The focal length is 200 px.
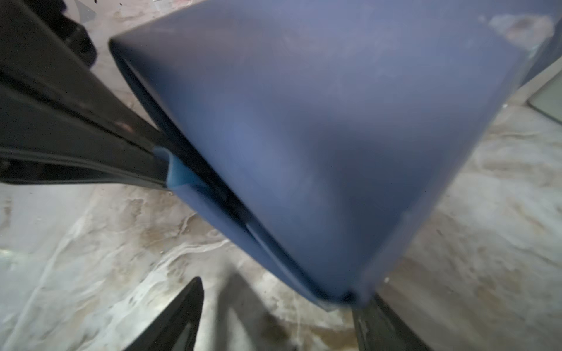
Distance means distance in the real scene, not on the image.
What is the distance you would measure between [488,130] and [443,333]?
0.416ft

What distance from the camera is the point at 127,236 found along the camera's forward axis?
5.23 inches

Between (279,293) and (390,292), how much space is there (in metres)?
0.054

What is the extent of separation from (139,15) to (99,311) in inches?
18.14

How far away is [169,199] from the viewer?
0.143 meters

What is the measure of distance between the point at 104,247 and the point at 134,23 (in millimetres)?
391

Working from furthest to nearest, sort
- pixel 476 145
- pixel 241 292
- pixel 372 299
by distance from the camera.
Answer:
pixel 476 145
pixel 241 292
pixel 372 299

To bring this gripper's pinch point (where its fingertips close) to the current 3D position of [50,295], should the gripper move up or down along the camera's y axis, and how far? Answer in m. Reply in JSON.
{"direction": "down", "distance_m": 0.019}

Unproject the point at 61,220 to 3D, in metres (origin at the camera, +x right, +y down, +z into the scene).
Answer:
(-0.163, 0.033, 0.148)

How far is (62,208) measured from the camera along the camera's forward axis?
154mm

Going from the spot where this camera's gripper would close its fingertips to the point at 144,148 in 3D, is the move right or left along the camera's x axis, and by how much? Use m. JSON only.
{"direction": "left", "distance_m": 0.044}

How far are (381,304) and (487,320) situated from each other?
5.6cm

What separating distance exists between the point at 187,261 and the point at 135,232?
46mm

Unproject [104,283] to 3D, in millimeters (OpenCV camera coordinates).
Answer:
(-105, 62, 119)

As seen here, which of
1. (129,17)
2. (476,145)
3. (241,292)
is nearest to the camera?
(241,292)

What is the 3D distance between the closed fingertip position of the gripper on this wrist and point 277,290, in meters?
0.011

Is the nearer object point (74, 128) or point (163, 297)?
point (74, 128)

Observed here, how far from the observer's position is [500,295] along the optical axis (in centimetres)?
8.9

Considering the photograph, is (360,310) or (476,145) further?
(476,145)

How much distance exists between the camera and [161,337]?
6.2cm

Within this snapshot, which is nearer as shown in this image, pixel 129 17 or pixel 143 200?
pixel 143 200

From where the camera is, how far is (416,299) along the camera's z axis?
0.093 meters

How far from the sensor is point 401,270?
0.100 m

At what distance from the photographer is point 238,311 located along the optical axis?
0.101m

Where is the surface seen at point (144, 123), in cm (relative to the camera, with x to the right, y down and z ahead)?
(-4.4, -1.6, 6.6)

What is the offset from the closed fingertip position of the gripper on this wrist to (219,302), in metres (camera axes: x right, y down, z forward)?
(-0.029, 0.013, 0.010)

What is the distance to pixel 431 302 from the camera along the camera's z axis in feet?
0.300
